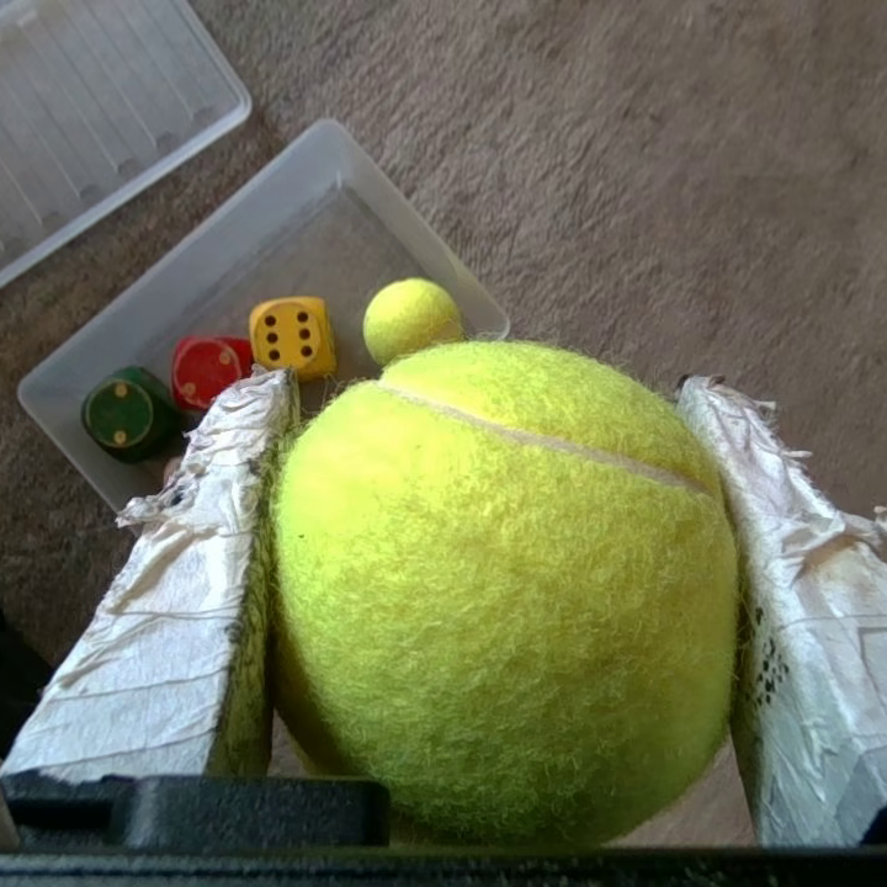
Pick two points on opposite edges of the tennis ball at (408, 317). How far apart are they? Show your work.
Real size ≈ 6.1 cm
Edges: (364, 332), (454, 302)
Apparent size = sqrt((454 - 364)^2 + (332 - 302)^2) = 95 px
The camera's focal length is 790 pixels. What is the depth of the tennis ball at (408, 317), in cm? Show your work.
Depth = focal length * real size / apparent size = 790 * 6.1 / 95 = 50.7 cm
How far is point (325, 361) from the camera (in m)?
0.52
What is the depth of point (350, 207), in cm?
56.4
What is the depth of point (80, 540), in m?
0.57
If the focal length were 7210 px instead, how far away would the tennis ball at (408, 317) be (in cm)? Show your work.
Depth = focal length * real size / apparent size = 7210 * 6.1 / 95 = 463.0 cm
